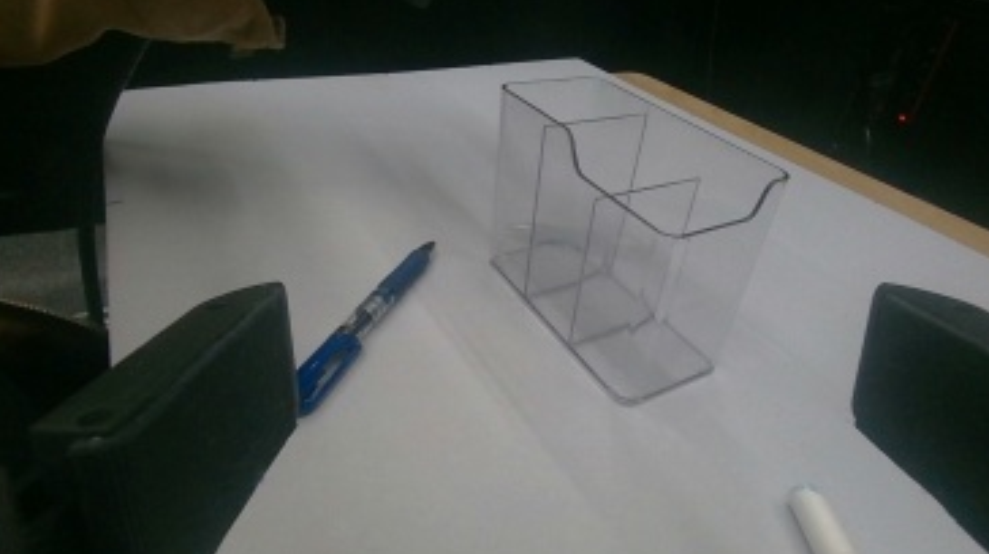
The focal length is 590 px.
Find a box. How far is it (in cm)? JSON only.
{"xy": [626, 226], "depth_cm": 22.5}
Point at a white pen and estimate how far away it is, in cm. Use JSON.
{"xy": [827, 536], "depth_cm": 19.9}
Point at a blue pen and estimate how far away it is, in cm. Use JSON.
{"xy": [321, 370], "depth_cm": 24.4}
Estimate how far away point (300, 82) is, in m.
0.554
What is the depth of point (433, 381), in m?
0.257
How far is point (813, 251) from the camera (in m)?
0.382
